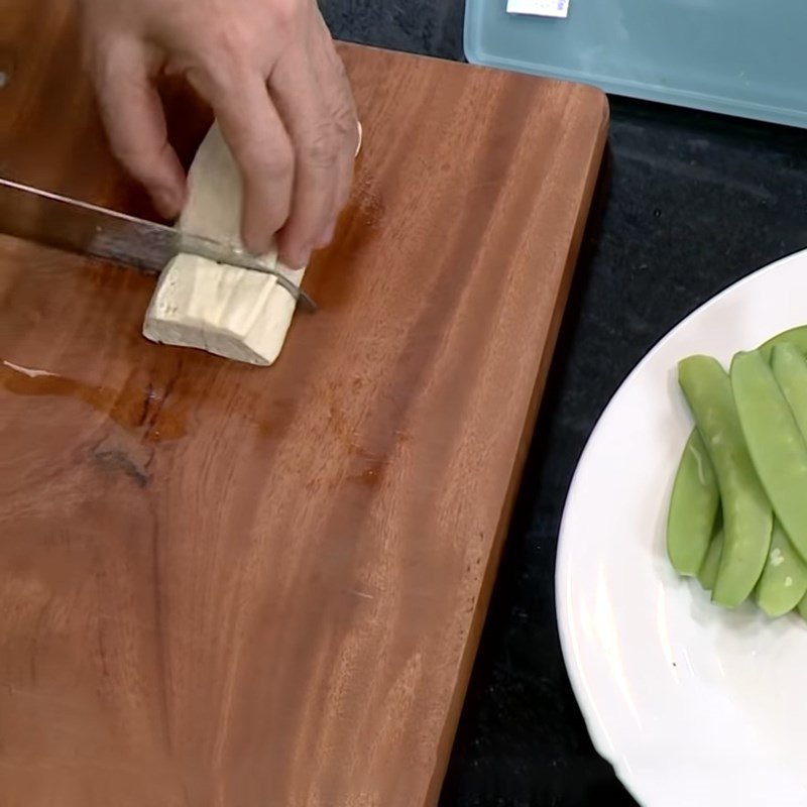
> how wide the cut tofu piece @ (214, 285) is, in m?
0.051 metres
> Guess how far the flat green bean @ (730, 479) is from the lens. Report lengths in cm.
52.1 centimetres
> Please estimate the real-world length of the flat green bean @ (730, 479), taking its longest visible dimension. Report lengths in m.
0.079 metres
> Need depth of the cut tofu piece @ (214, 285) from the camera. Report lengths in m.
0.557 metres
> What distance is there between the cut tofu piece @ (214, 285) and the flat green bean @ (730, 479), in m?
0.189 metres
